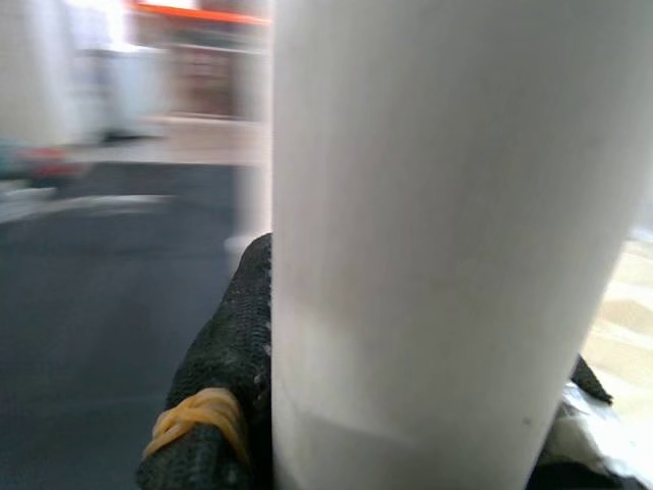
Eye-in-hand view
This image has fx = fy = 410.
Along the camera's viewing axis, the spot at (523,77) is 7 cm out.
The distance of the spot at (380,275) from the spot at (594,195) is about 4 cm.
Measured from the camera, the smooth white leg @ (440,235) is 7 cm away.
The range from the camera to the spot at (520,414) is 7 cm.
